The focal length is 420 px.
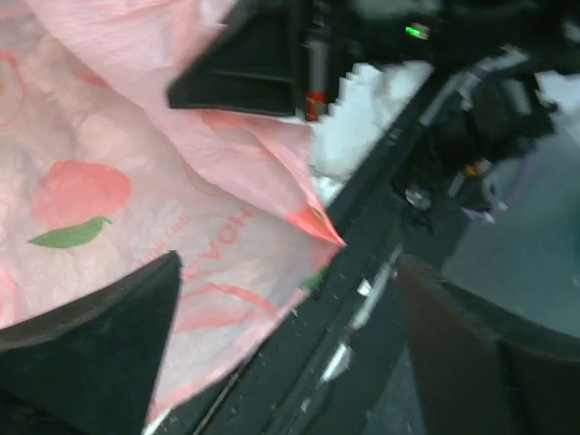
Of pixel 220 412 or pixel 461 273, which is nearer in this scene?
pixel 220 412

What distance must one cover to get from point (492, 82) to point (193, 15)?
1.018ft

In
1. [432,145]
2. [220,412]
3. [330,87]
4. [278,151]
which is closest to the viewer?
[330,87]

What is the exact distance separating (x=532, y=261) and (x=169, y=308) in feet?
1.78

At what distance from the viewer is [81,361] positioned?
0.283 feet

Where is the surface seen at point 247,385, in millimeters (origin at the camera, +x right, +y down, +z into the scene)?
(-35, 138, 347)

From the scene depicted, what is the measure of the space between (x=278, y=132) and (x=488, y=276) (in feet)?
1.17

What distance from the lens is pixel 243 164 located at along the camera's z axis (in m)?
0.29

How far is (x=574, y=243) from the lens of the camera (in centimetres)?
59.6

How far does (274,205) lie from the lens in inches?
11.67

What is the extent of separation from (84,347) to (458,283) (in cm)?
45.8

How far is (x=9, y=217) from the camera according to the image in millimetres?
302

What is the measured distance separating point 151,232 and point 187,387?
0.406 ft

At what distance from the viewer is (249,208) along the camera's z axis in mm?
388

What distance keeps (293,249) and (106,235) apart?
16.1 cm

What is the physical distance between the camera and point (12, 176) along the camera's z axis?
1.014ft

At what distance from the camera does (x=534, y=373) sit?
61mm

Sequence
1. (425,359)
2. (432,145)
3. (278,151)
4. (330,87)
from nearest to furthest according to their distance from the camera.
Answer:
(425,359)
(330,87)
(278,151)
(432,145)

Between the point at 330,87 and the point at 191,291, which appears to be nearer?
the point at 330,87

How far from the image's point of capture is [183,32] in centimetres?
24.3

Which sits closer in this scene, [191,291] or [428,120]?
[191,291]

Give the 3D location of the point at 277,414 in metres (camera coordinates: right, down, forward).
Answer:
(-0.010, 0.163, 0.351)

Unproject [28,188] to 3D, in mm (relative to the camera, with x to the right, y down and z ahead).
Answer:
(-191, -21, 312)
